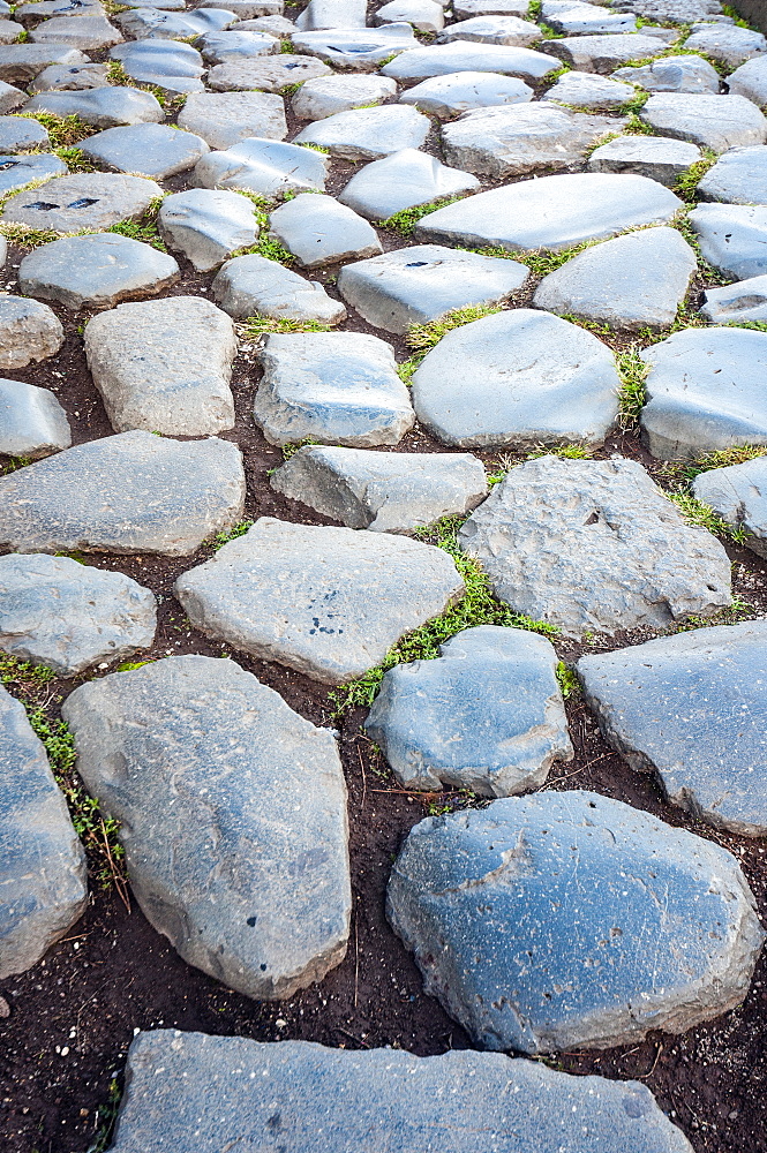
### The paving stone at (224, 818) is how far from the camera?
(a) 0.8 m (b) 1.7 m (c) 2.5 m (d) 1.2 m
b

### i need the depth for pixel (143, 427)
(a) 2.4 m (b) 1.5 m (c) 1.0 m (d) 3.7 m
a

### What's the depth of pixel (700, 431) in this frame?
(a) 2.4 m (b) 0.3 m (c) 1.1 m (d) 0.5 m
a

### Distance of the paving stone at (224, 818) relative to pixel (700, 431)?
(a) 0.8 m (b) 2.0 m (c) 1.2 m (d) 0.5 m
c

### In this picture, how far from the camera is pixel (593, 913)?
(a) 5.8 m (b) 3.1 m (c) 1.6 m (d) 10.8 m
c

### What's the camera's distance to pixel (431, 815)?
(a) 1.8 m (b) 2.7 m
a

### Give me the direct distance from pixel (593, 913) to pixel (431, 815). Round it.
0.3 m.

